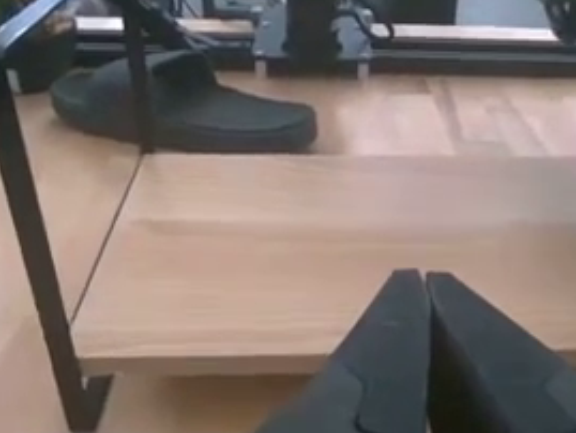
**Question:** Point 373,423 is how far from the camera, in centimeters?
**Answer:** Seen from the camera, point 373,423 lies at a depth of 6.2 cm.

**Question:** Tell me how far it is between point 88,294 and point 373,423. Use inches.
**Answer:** The estimated distance from point 373,423 to point 88,294 is 11.8 in.

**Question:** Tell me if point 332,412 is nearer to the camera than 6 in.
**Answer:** Yes

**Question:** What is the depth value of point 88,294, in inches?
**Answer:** Point 88,294 appears at a camera distance of 13.5 in.

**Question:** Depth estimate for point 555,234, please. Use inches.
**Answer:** Point 555,234 sits 15.1 in from the camera.

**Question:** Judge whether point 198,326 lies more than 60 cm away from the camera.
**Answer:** No

